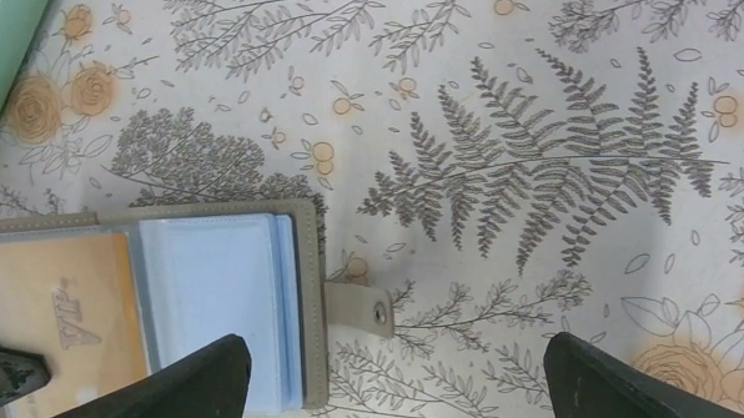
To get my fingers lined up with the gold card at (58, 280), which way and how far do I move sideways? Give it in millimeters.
149 to the left
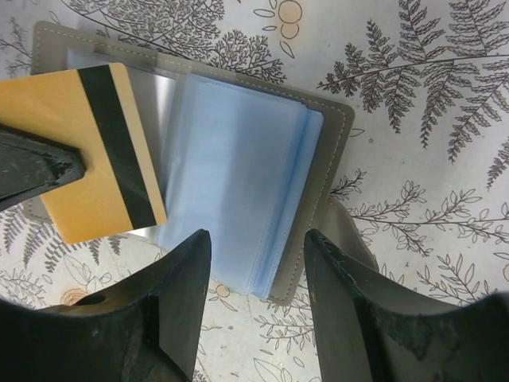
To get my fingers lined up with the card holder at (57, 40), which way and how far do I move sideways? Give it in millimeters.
113 to the left
